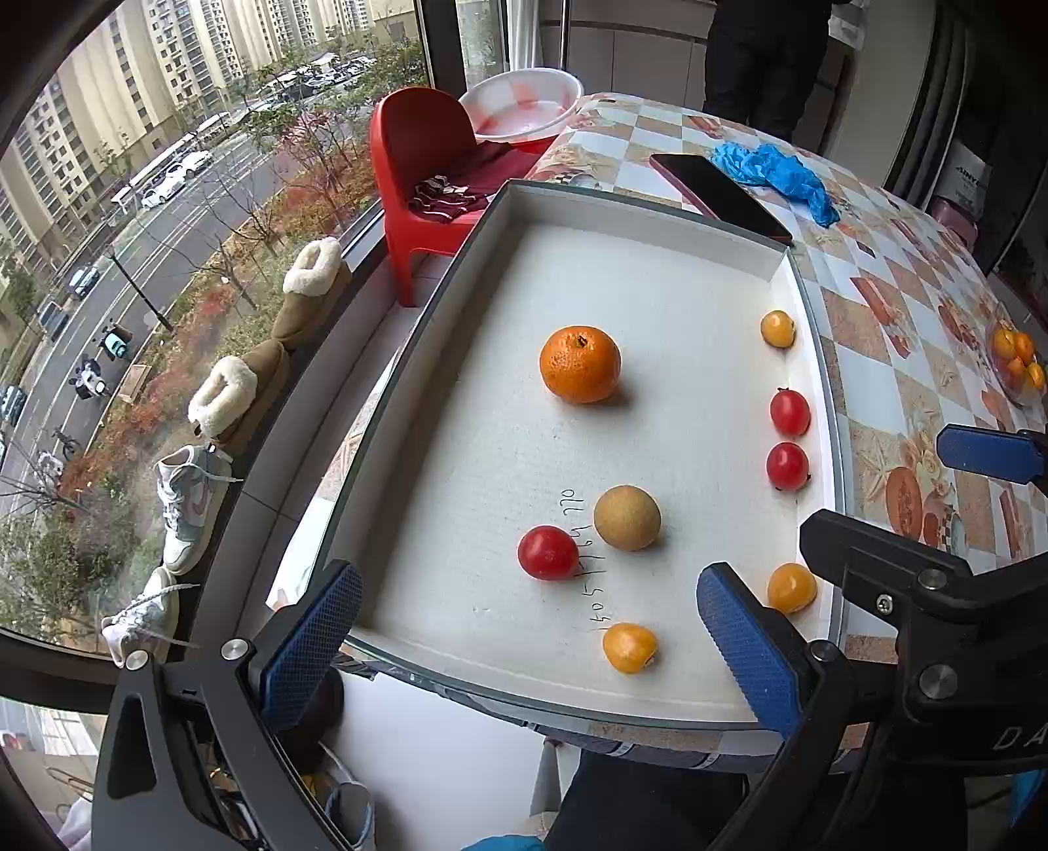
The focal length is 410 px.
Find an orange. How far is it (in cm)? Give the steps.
Position in the image: (580, 362)
Endpoints: (539, 365), (620, 365)
Size in pixels = 620 - 539 = 81 px
True size ≈ 3.7 cm
Depth = focal length × true size / size in pixels = 410 × 3.7 / 81 = 18.7 cm
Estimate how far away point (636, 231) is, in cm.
25.1
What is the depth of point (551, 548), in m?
0.148
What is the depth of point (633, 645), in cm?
13.4
